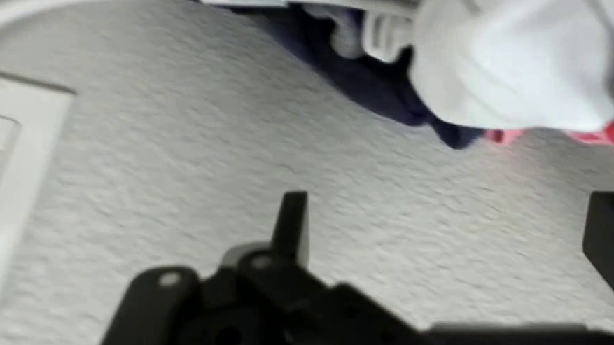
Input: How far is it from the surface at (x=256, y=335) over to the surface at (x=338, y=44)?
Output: 0.199 metres
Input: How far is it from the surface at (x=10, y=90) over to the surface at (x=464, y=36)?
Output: 0.218 metres
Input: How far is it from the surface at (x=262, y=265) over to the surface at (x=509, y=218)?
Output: 0.254 metres
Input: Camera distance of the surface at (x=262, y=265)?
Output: 0.115 metres
